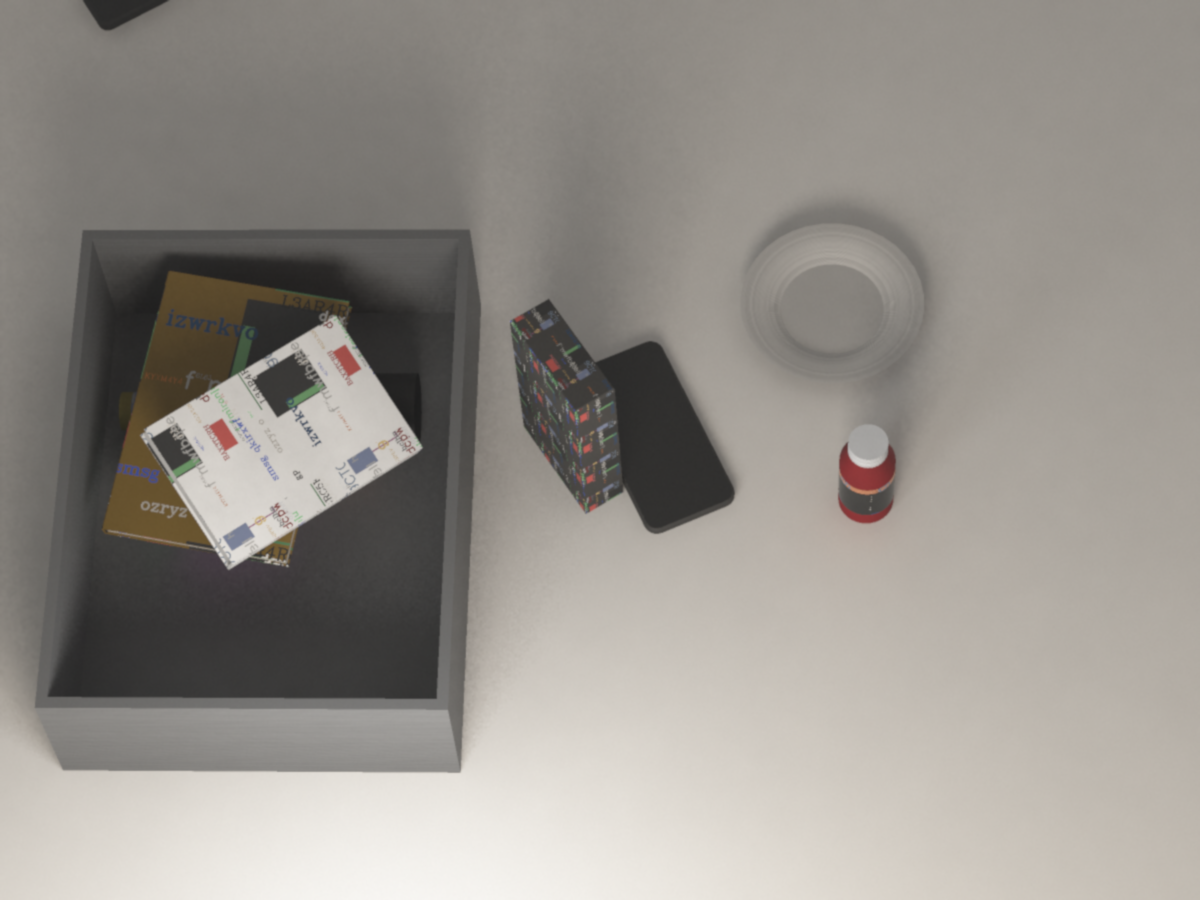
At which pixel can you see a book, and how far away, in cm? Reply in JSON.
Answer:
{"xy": [281, 442], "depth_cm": 280.5}

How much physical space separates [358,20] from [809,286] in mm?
453

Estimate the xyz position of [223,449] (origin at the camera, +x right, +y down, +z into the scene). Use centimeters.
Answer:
(-28.0, 0.0, 279.0)

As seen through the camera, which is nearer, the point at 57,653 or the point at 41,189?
the point at 57,653

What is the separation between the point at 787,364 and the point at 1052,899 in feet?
1.568

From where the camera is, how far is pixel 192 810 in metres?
2.798

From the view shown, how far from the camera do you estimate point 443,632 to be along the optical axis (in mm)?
2723

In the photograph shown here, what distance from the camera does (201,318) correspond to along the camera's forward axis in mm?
2869

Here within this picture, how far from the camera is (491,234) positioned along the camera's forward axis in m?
3.013

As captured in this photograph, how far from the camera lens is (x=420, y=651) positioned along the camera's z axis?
2845 millimetres

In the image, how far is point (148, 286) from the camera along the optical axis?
295.1cm

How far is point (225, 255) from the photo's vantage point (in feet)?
9.529

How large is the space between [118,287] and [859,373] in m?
0.587

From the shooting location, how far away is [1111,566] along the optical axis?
9.369 feet

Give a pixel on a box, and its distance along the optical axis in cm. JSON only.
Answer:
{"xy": [567, 406], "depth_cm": 275.5}

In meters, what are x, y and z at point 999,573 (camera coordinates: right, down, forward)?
(0.305, 0.094, 2.857)

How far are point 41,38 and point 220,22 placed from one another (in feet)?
0.491

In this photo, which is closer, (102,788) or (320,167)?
(102,788)
